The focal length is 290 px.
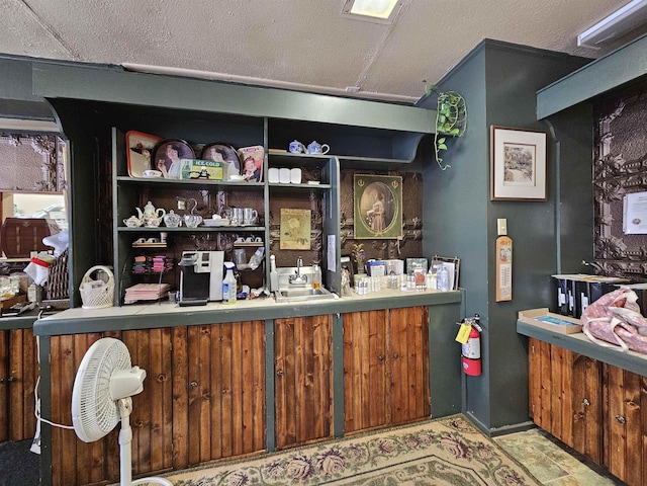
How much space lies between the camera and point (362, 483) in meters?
1.82

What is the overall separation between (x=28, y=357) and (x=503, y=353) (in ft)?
12.0

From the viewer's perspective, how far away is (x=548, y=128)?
233 cm

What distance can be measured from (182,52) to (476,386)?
3433 mm

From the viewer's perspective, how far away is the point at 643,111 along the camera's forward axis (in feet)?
6.84

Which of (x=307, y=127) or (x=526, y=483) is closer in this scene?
(x=526, y=483)

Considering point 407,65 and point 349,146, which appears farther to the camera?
point 349,146

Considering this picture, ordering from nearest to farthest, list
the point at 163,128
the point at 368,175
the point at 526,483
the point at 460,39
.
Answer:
the point at 526,483
the point at 460,39
the point at 163,128
the point at 368,175

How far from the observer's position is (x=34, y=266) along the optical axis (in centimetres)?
244

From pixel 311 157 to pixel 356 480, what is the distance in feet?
7.57

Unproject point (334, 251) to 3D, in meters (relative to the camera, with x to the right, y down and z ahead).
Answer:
(0.09, 0.07, 2.48)

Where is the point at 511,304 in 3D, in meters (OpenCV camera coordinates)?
(1.45, 0.47, 2.28)

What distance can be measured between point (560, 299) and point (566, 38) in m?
1.93

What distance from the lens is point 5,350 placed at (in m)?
2.23

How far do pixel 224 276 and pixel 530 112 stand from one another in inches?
107

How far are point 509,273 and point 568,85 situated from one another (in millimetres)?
1386

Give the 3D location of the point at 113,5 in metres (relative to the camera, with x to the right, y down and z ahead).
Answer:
(-1.24, -1.40, 1.74)

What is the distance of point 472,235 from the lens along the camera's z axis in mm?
2334

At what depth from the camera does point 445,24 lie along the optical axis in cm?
196

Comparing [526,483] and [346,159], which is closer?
[526,483]

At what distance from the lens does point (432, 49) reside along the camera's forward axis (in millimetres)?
2207

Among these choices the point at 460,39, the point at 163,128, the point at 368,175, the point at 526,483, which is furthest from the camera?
the point at 368,175

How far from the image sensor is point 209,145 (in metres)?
2.56
